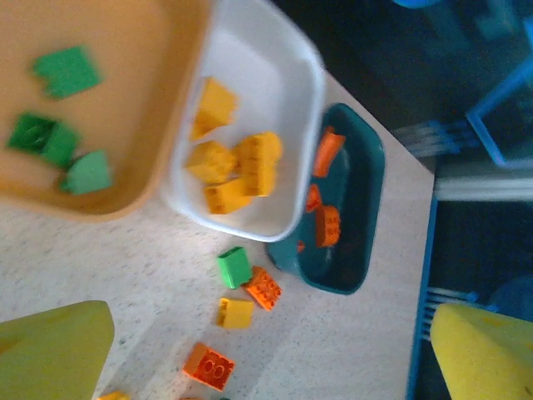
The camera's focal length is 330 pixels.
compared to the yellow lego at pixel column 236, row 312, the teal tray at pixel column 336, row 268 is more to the right in this shot.
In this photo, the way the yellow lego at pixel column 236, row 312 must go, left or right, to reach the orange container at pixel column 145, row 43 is left.
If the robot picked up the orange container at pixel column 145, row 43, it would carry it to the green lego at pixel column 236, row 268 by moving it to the right in the frame.
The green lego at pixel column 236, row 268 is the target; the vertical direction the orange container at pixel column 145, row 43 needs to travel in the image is down.
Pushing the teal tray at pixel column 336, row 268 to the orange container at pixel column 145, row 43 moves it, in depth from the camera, closer
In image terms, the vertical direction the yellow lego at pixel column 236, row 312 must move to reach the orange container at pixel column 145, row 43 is up.
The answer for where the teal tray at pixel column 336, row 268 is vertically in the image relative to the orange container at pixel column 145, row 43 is down.
